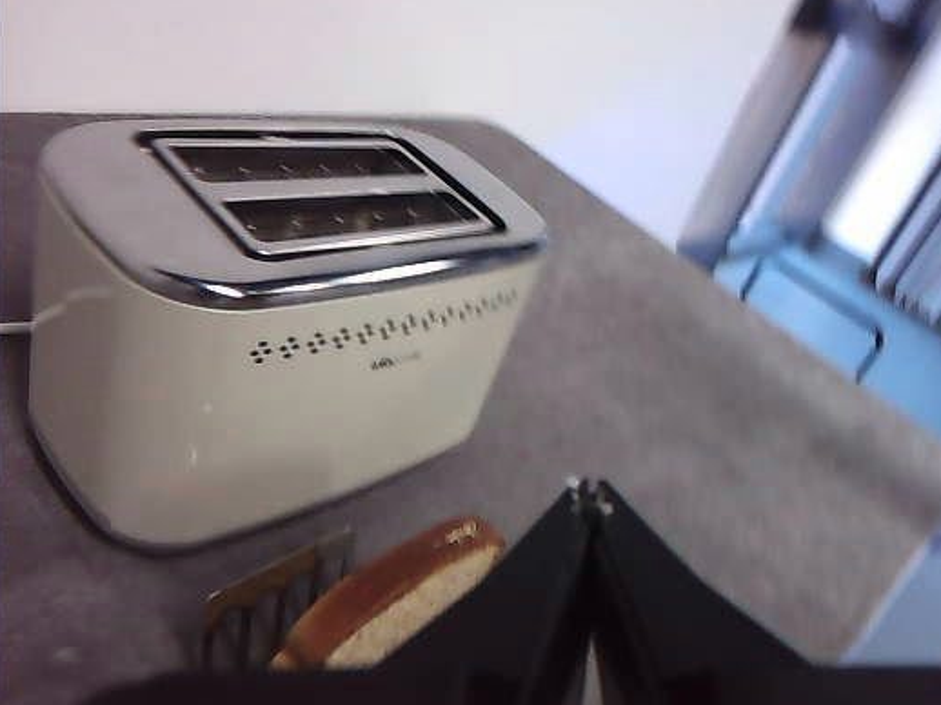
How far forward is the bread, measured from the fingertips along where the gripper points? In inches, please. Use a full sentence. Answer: Projected onto the approach axis, the distance from the fingertips to the bread comes to 5.9 inches.
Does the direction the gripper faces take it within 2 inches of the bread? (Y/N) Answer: N
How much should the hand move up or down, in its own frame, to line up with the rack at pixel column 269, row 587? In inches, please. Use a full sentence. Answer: The TCP, moving up or down in the tool frame to center on the rack, needs to go 7.8 inches down.
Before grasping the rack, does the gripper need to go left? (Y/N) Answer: Y
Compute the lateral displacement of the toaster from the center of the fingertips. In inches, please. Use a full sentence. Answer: The left/right gap between the gripper fingers and the toaster measures 5.6 inches left.
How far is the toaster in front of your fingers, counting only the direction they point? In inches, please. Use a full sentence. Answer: Depth-wise, along the approach, the toaster lies in front of the fingers by 9.4 inches.
